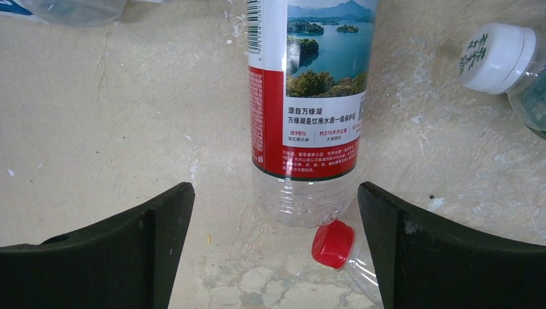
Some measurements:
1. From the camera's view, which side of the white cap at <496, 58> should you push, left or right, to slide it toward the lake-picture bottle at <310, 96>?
right
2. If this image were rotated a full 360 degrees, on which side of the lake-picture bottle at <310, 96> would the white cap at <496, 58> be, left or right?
right
